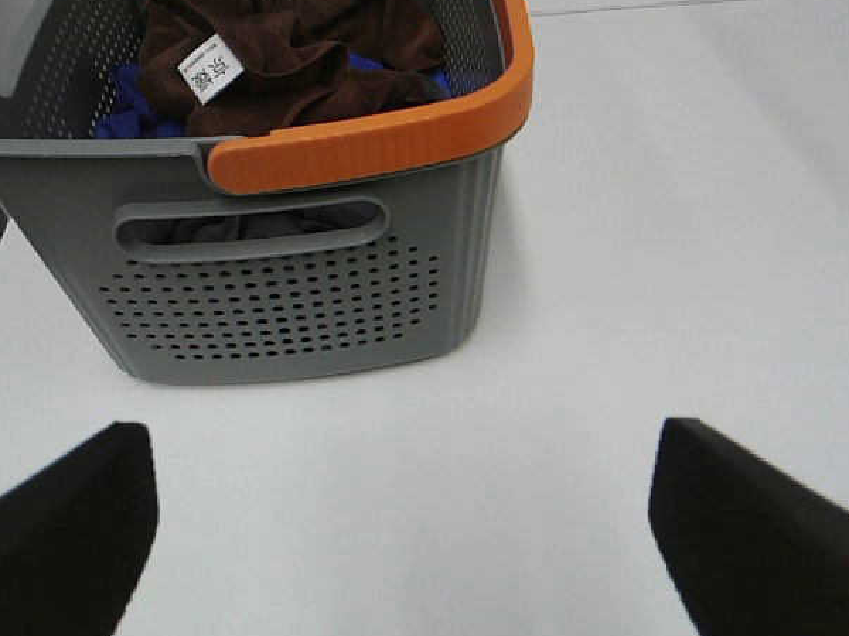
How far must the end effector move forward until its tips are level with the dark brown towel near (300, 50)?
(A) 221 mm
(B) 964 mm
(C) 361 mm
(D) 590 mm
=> C
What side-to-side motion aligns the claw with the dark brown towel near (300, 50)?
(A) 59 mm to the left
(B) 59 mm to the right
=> A
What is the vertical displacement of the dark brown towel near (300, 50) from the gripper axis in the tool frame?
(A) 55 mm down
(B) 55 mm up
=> B
